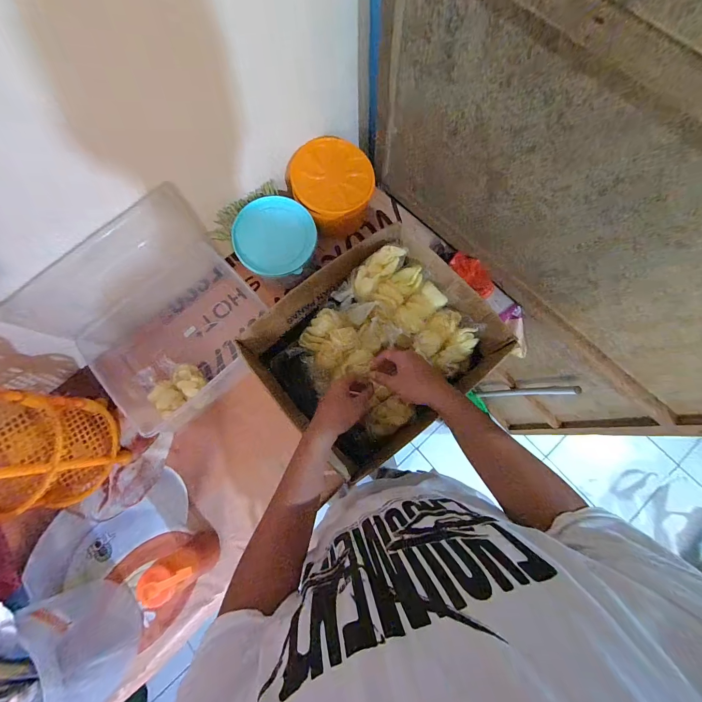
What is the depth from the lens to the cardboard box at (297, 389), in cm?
65.4
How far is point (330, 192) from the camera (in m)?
0.742
